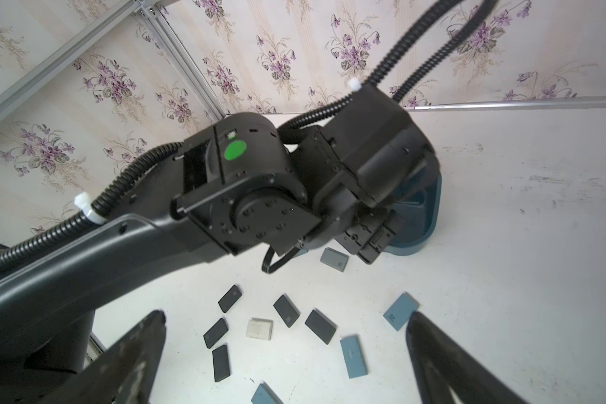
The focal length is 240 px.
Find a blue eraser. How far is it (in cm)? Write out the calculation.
Pixel: (404, 307)
Edges: (390, 323), (412, 299)
Apparent span = sqrt((412 - 390)^2 + (323 - 299)^2) = 33 px
Actual span ≈ 4.7 cm
Depth = focal length * actual span / apparent span = 240 * 4.7 / 33 = 34.2 cm
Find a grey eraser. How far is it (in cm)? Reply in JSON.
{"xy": [334, 258], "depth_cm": 43.1}
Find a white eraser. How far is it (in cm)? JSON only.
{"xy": [260, 327], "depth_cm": 41.9}
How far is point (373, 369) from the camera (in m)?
0.33
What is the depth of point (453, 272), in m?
0.36
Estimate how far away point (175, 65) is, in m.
0.78
